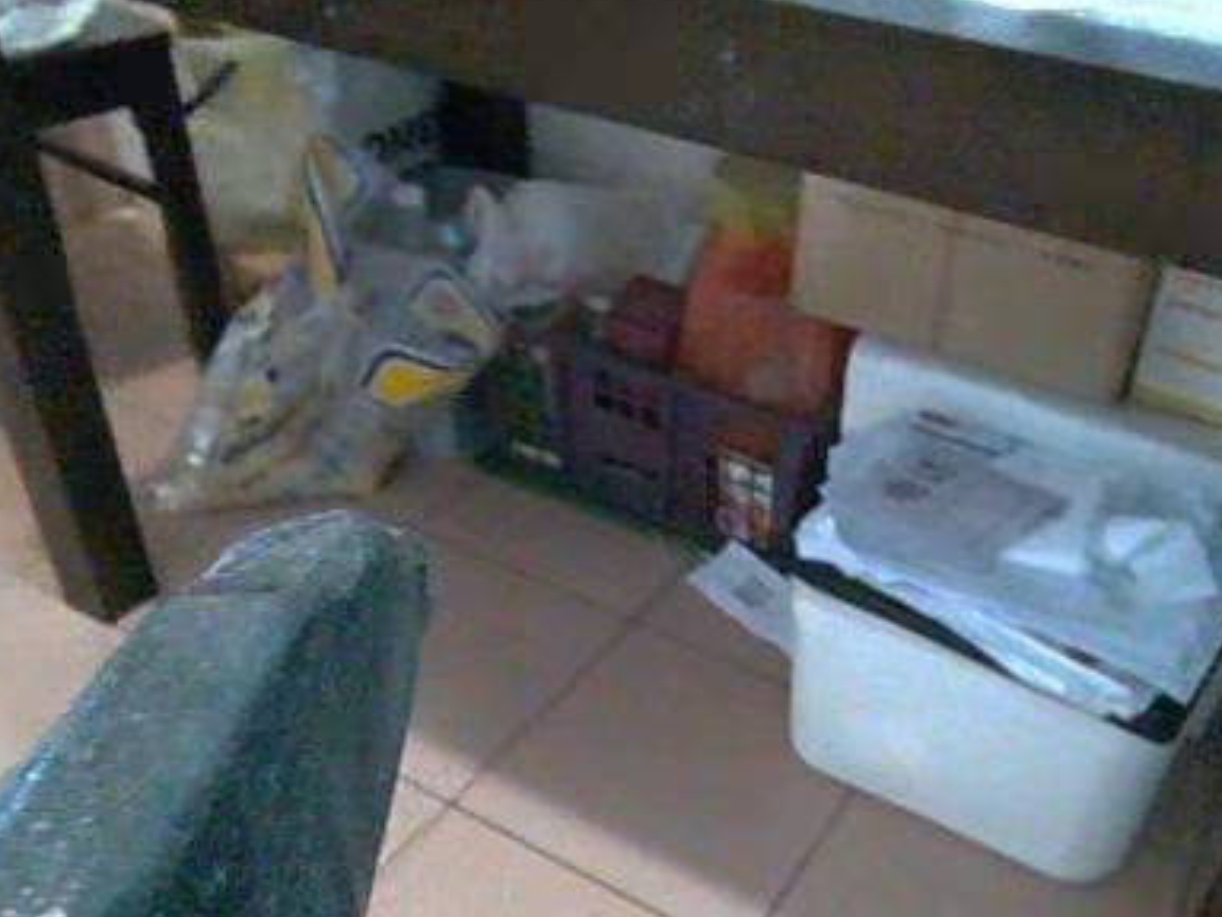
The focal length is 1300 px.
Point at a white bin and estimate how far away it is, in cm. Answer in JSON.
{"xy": [902, 717], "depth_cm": 95.5}
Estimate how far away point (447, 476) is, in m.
1.376
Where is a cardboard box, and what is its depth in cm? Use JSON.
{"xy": [1016, 304], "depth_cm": 100.5}
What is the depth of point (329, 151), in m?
1.189
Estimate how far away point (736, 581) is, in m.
1.233
